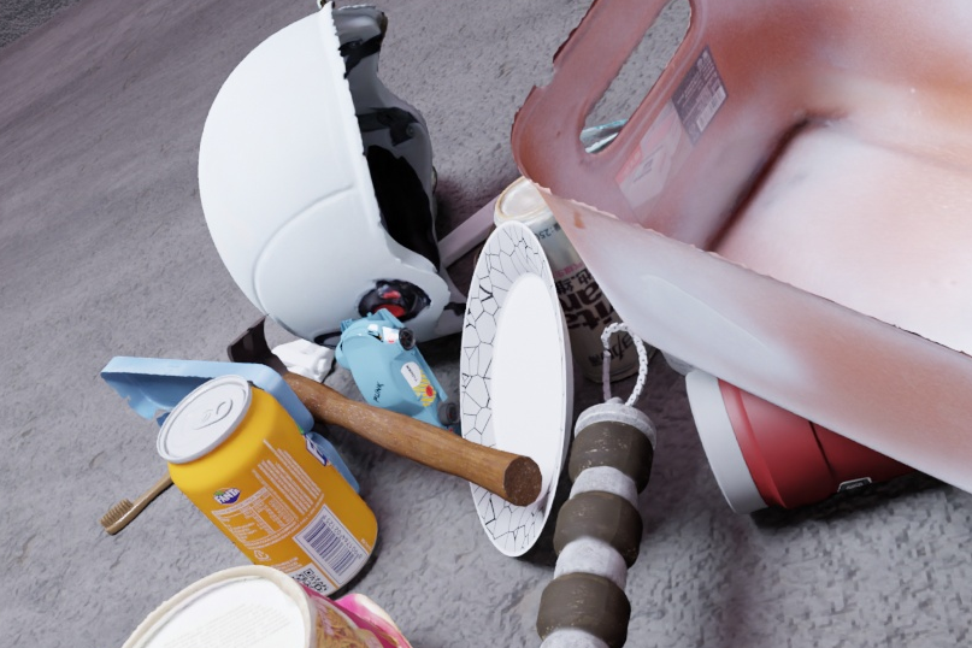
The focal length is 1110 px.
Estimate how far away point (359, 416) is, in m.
0.675
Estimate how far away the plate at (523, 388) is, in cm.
63.2
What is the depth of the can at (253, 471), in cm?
69.1
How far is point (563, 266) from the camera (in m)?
0.654
